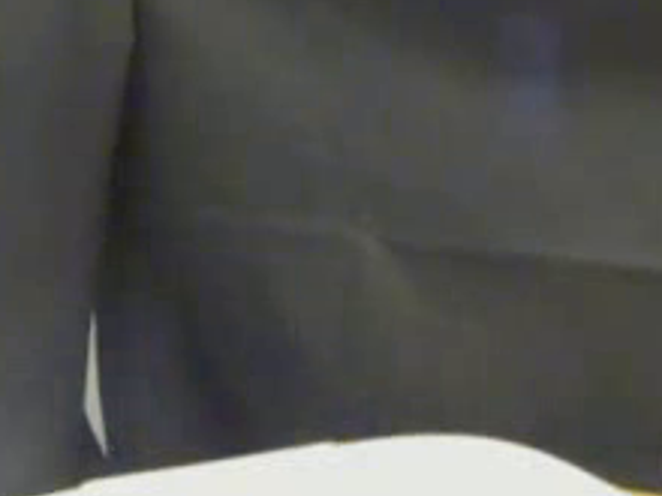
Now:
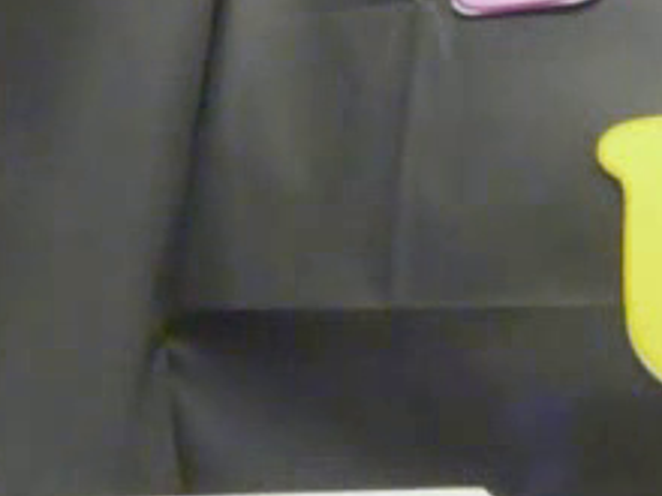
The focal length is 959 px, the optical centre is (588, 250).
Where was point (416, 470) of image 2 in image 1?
[408, 31]
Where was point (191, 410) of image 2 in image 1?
out of view
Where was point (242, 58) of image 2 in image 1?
out of view
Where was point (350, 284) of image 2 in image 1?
out of view
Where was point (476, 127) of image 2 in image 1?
out of view
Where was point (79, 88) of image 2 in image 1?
out of view
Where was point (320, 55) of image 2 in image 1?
out of view
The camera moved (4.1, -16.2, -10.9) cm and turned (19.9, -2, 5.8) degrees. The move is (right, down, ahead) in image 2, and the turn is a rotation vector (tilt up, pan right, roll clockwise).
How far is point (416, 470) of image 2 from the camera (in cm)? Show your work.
Same point in image 1: (408, 31)
Lens distortion: too large to triangulate
Depth ~ 95.8 cm
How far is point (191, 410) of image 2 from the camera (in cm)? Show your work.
Same point in image 1: out of view, so can't triangulate
Depth ~ 104.3 cm
